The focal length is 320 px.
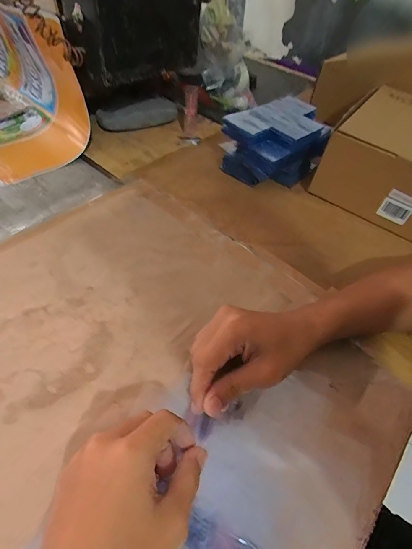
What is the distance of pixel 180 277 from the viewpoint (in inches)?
15.29

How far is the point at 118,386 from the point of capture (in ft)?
0.976

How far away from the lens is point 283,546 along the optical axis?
0.777ft

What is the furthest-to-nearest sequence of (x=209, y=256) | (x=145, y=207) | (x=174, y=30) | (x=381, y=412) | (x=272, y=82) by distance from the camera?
(x=272, y=82), (x=174, y=30), (x=145, y=207), (x=209, y=256), (x=381, y=412)

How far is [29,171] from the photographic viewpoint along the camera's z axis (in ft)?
1.709

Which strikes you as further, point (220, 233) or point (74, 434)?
point (220, 233)

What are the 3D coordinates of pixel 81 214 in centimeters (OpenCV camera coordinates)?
(-17.5, -8.4, 44.7)

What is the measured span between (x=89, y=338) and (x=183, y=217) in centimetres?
22.2

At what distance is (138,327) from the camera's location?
0.336 m

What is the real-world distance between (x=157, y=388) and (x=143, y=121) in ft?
1.730

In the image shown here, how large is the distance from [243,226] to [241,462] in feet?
0.986

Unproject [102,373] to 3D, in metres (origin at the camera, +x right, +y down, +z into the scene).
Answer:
(-0.099, 0.094, 0.304)

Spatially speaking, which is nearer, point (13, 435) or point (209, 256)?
point (13, 435)

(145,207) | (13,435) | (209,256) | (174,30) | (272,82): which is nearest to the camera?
(13,435)

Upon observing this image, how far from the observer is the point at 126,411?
0.928 ft

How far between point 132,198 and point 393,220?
40.0cm

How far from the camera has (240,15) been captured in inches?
61.07

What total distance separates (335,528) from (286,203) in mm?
409

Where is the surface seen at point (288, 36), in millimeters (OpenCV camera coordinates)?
(360, -1048, 1398)

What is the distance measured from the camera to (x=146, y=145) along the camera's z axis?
60.5 cm

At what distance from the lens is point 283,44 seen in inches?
56.37

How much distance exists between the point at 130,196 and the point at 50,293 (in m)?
0.202

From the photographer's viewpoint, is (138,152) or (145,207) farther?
(138,152)
